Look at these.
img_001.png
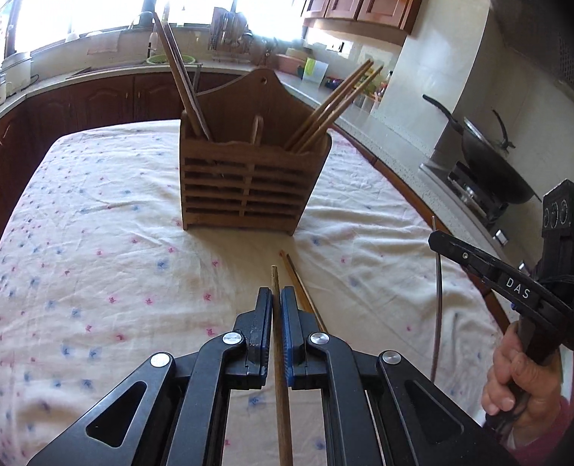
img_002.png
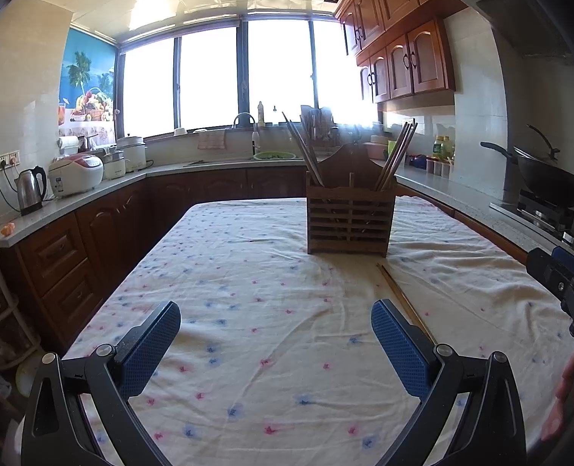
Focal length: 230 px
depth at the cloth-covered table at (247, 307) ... 0.268m.
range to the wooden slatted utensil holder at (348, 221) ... 0.370m.
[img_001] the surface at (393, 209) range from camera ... 0.443m.
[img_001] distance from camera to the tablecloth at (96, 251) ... 0.195m.
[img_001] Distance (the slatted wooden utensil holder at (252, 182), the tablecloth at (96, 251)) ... 0.194m.
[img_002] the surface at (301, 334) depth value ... 0.229m.
